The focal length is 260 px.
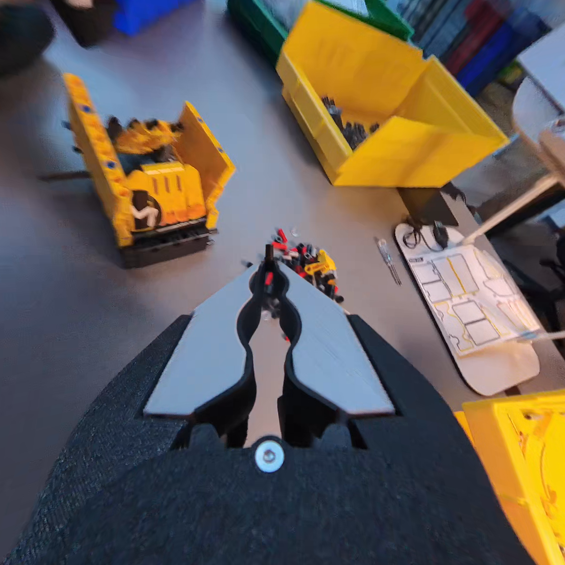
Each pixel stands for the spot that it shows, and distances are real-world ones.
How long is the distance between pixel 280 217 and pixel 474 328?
0.852ft

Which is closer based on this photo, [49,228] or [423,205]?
[49,228]

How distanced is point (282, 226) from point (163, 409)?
0.235 metres

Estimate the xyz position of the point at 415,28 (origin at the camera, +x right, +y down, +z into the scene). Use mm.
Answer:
(2091, -4026, 4306)

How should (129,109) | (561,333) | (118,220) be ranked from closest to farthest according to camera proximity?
(118,220) → (129,109) → (561,333)

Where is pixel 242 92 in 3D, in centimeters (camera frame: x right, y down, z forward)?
(-5.7, -26.4, 36.5)

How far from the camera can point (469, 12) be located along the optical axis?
3.687 metres

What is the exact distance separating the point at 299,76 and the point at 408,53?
23.3 cm

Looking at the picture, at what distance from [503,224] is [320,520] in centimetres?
218.4

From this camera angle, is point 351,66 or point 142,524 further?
point 351,66

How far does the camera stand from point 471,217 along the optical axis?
48.4 cm

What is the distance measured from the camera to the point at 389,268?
0.317 m

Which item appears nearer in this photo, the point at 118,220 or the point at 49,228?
the point at 118,220

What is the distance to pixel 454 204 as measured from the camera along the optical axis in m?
0.481

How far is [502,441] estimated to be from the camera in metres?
0.195

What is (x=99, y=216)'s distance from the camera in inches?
7.77

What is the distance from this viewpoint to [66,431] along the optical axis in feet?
0.437

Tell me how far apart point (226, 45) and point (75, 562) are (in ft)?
1.811

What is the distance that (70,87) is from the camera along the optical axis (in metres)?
0.133

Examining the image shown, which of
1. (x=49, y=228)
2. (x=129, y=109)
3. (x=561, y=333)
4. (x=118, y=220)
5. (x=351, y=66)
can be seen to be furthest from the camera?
(x=351, y=66)

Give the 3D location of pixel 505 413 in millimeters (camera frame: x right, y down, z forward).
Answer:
(176, 104, 208)

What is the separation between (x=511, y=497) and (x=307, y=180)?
34.3cm

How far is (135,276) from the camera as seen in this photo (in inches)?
7.39
